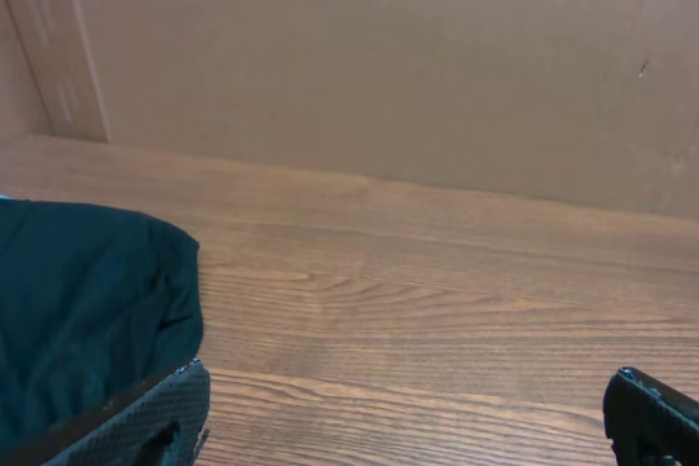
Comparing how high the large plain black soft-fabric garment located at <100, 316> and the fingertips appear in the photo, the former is higher.
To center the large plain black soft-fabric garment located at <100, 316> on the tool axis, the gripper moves 0.22 meters left and 0.11 meters down.
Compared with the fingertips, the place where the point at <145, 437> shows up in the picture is lower.
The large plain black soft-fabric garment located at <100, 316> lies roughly 0.29 meters from the fingertips.
